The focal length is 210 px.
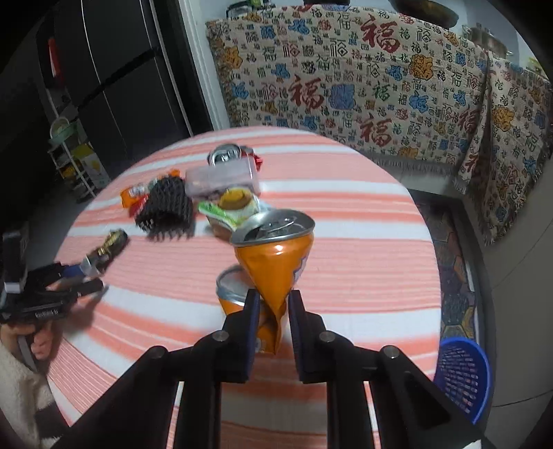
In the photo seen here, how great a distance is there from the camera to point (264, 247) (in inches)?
4.96

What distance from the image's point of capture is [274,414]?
0.127 metres

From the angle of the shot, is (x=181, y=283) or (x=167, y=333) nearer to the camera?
(x=167, y=333)

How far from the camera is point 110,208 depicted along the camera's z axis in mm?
340

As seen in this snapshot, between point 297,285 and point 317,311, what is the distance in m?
0.032

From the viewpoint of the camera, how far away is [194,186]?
0.773 feet

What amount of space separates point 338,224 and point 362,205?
50 mm

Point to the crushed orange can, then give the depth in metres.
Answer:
(276, 269), 0.124 metres

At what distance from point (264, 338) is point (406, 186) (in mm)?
923

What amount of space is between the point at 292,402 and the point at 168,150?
54.9cm

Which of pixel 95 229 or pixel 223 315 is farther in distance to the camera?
pixel 95 229

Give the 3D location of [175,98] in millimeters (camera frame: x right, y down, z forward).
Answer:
(-380, -554, 644)

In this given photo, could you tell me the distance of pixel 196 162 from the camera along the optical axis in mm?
383

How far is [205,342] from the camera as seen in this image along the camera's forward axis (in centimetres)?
7.5

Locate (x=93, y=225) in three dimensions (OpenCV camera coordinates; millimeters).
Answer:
(-357, -28, 316)

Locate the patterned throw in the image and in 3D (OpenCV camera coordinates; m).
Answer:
(363, 86), at (0.289, -0.487, 0.505)

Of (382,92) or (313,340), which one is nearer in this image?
(313,340)

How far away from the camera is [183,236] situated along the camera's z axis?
0.844 feet

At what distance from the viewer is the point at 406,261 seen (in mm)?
198
